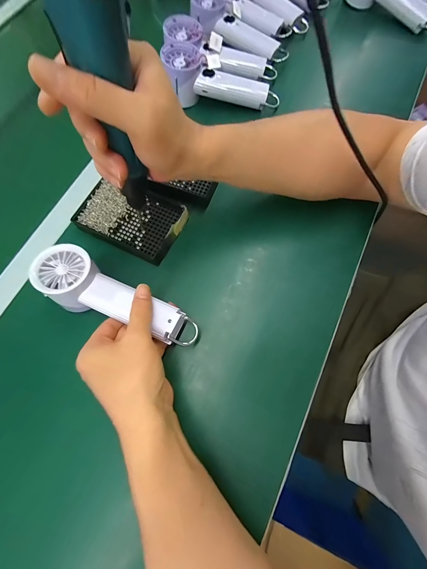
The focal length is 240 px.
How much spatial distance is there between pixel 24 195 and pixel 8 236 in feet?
0.657

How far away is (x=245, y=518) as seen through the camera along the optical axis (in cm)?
24.1

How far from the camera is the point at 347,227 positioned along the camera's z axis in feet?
1.208

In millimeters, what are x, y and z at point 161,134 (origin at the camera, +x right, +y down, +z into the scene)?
(-38, -110, 178)

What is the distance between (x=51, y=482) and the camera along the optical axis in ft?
1.465

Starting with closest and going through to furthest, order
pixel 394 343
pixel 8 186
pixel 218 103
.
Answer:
pixel 394 343
pixel 218 103
pixel 8 186

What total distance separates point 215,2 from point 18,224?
113.1 centimetres

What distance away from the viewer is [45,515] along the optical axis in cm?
42.1

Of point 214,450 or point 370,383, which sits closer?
point 214,450

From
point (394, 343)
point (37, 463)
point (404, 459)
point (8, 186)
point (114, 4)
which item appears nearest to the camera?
point (114, 4)

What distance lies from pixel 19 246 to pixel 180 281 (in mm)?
1150

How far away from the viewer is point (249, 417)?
1.067ft

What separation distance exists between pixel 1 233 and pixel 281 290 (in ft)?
4.092

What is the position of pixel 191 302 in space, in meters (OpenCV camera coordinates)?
(-0.034, 0.029, 0.384)

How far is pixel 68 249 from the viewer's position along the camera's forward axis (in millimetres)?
282

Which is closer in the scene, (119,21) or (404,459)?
(119,21)

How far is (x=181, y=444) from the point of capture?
0.707ft

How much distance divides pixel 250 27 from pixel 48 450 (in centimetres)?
86.9

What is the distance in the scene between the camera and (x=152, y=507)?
0.179 m

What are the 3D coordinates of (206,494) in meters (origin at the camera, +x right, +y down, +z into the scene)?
(-0.006, 0.180, 0.207)

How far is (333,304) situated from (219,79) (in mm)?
413

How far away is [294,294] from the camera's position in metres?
0.441

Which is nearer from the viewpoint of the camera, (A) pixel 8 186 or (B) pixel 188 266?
(B) pixel 188 266
